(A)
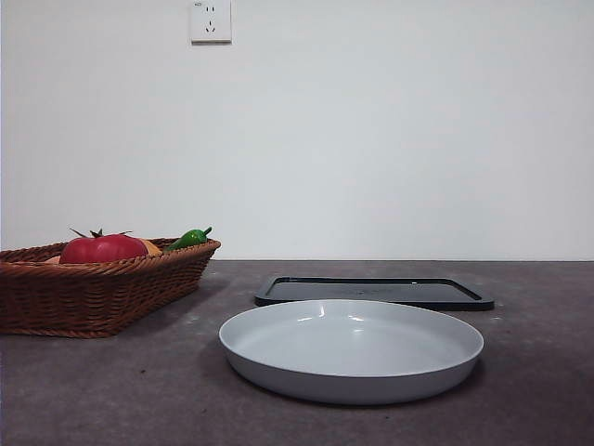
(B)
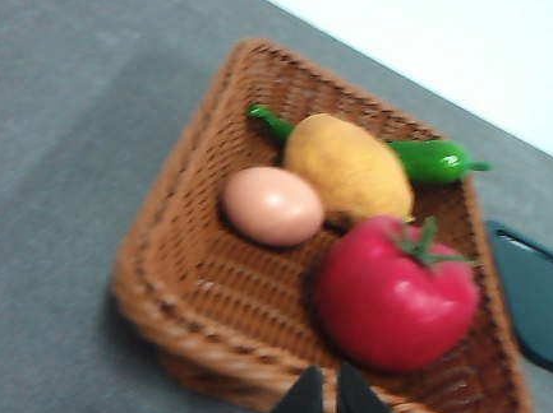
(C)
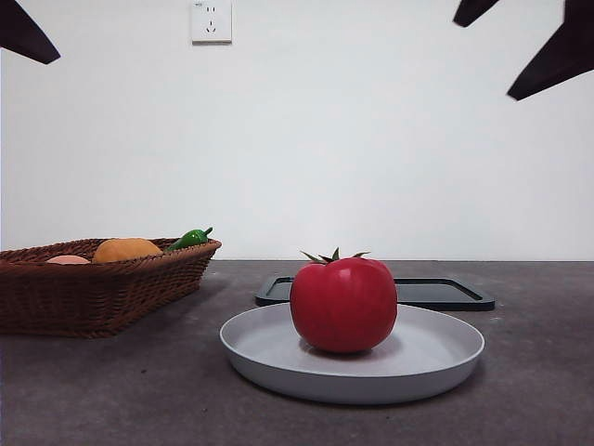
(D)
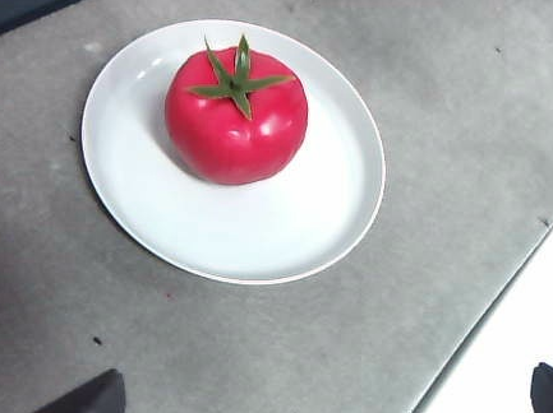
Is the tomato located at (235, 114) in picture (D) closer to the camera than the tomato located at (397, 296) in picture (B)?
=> no
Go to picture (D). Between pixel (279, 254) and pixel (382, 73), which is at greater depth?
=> pixel (382, 73)
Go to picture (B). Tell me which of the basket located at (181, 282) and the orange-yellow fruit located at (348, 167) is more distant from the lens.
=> orange-yellow fruit
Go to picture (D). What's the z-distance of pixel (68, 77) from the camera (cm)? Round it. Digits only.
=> 37
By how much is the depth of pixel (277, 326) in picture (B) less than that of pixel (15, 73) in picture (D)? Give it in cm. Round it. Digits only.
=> 7
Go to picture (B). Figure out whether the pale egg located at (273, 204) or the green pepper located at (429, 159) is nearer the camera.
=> pale egg
